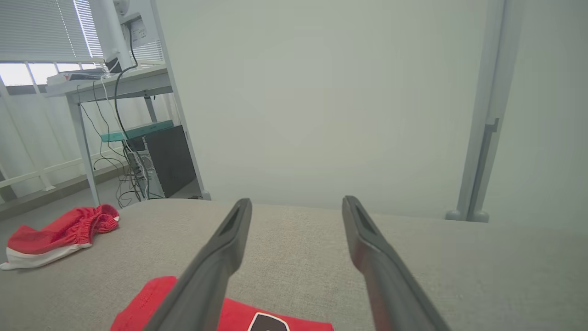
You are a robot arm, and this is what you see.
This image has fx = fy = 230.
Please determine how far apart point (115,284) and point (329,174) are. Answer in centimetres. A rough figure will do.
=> Measured in 3D, the distance from point (115,284) to point (329,174) is 62cm.
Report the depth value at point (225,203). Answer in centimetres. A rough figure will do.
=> From the lens, point (225,203) is about 57cm away.
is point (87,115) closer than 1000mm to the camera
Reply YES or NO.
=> NO
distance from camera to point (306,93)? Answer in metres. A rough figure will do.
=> From the lens, point (306,93) is about 0.70m away.
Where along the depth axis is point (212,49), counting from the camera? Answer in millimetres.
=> From the viewpoint of this photo, point (212,49) is 754mm away.
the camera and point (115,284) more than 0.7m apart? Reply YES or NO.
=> NO
